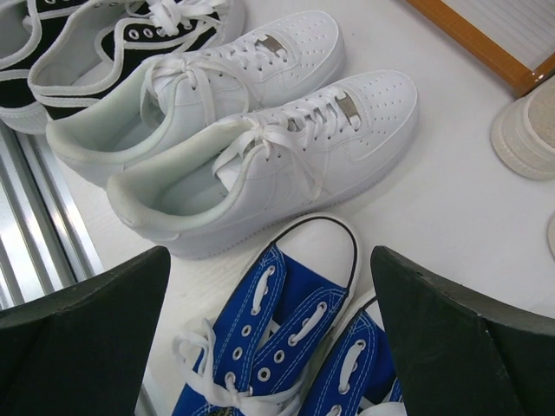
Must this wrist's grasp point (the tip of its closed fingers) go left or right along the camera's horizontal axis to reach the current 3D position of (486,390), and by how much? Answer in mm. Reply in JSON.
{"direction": "right", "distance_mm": 48}

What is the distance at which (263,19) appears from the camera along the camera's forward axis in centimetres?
39.1

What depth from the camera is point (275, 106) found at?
30.9 centimetres

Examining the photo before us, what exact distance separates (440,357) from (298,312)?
0.177m

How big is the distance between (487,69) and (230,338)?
1.224ft

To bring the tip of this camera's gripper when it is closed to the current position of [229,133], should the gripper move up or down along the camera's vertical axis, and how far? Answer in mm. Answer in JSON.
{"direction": "up", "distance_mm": 75}

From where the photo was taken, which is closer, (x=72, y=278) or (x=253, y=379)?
(x=253, y=379)

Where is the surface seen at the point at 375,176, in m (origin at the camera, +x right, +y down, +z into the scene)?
(0.091, -0.032, 0.317)

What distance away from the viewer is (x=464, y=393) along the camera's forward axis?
0.079 meters

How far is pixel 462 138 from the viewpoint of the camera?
13.44 inches

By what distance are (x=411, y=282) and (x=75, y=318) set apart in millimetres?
95

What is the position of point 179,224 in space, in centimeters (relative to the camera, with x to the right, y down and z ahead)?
(-6.9, 1.0, 24.2)

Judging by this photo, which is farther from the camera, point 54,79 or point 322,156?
point 54,79

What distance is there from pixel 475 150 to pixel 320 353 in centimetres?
24.8

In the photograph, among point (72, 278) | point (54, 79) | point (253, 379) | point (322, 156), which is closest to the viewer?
point (253, 379)

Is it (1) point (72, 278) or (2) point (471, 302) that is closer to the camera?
(2) point (471, 302)

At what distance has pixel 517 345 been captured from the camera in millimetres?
62

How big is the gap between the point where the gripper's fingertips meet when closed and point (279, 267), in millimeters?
131

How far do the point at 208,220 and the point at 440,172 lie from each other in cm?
23.3

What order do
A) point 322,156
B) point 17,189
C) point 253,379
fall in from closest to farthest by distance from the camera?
point 253,379
point 322,156
point 17,189

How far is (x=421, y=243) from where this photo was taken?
318mm

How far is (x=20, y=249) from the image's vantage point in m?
0.339

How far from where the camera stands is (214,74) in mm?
263

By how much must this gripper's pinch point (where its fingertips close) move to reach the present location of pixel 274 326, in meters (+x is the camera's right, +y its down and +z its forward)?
(0.001, 0.069, 0.112)

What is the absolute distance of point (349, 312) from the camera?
0.285 m

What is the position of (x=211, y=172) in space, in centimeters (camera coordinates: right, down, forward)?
(-5.5, -3.1, 28.1)

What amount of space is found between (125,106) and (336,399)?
0.282 m
